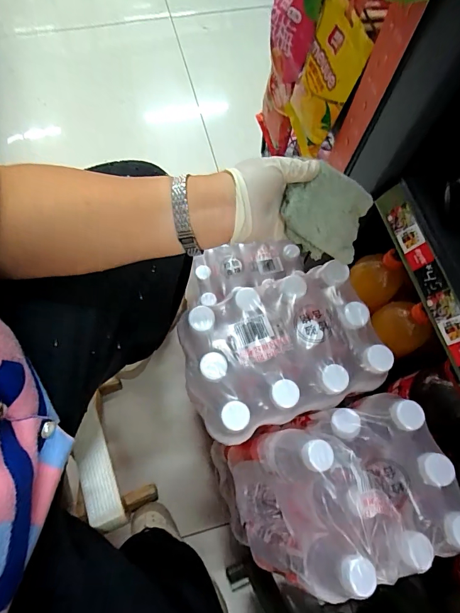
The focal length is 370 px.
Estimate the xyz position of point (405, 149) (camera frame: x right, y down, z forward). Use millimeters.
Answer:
(225, -202, 475)

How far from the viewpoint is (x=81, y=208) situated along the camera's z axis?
333mm

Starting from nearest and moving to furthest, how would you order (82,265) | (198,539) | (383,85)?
(82,265) < (383,85) < (198,539)

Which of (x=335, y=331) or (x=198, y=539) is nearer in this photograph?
(x=335, y=331)

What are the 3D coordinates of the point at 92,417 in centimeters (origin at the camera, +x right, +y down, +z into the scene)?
(-20.6, 16.7, 55.6)

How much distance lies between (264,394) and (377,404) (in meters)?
0.15

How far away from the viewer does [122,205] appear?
32.7cm

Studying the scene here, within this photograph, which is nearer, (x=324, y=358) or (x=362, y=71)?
(x=324, y=358)

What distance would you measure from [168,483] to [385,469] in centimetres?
51.7

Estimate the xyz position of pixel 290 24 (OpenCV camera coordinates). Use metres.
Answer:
(0.098, -0.460, 0.603)

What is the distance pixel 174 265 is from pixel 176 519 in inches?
22.79

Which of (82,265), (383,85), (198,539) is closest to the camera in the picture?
(82,265)

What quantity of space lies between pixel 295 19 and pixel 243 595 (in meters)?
1.04

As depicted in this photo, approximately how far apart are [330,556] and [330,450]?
103 mm

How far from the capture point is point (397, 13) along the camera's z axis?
0.40 meters

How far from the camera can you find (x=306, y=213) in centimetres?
36.9

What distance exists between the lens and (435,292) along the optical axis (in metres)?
0.46

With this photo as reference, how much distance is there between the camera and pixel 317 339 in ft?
1.41

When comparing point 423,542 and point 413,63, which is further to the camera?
point 413,63

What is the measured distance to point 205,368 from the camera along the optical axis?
416 millimetres

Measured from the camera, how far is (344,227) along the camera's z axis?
1.318 ft

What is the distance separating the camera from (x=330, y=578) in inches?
14.85

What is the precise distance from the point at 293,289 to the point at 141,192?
0.21m
